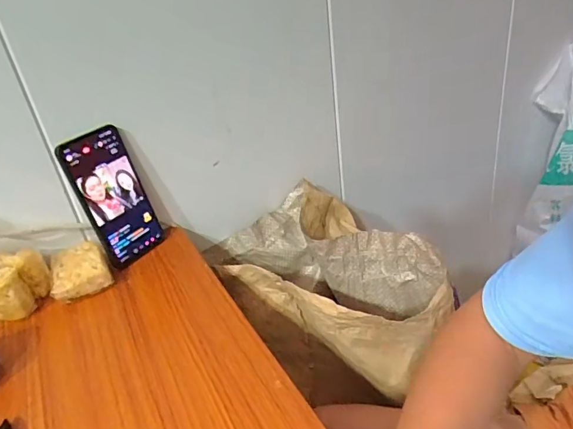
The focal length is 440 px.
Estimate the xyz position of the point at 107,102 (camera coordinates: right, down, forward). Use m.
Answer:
(-0.271, -0.169, 0.654)

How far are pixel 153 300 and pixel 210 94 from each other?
27.1 cm

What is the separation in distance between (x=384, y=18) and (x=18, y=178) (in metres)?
0.471

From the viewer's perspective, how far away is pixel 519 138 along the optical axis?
0.951 m

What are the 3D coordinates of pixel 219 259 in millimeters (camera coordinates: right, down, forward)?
(-105, 70, 690)

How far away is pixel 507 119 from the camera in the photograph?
91.1cm

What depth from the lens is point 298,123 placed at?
0.629m

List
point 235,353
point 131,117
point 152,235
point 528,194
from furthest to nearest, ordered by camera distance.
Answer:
point 528,194, point 131,117, point 152,235, point 235,353

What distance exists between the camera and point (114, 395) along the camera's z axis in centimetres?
39.3

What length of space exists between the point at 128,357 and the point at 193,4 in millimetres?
353

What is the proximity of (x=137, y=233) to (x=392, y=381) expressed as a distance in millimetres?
362

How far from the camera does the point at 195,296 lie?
1.620 feet

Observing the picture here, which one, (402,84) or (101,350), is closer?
(101,350)

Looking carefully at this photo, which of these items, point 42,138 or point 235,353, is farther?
point 42,138

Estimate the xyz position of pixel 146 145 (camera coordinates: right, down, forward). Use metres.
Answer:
(-0.226, -0.112, 0.702)

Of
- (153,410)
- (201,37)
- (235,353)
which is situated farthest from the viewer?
(201,37)

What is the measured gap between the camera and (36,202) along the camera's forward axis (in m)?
0.524

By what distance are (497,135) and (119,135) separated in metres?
0.769

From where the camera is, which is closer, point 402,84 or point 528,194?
point 402,84

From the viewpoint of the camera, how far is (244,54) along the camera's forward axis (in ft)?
1.555

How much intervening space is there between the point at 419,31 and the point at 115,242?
1.620 feet

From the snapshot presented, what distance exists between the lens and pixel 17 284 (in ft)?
1.570

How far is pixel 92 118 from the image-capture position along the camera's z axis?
687 mm
